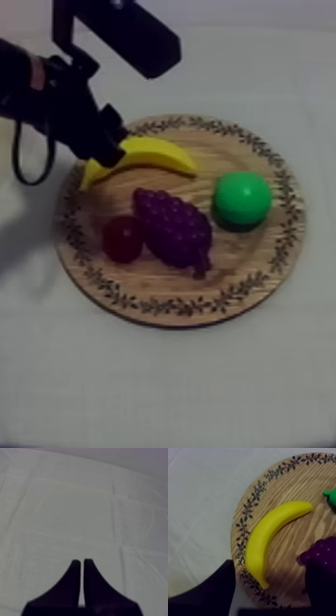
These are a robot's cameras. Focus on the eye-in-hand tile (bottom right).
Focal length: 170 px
### Length of the straight line joining pixel (179, 503) and pixel (205, 496) (inches)? A rough figure will do.
3

### Where along the depth axis is the banana @ (268, 533), counting from the camera (inches)? A rough figure will do.
11

### Estimate how far from the lens pixel (229, 542) is. Report lengths in inches. A rough figure will do.
13

### Depth of pixel (177, 497) from the viewer (inches)? A rough figure will do.
15

### Does the camera see pixel (179, 503) from a shorter distance than pixel (266, 486)?
No.

### Estimate the real-world distance between pixel (177, 497) and the banana @ (268, 533). Report lengths in inches. A rough figure will do.
10

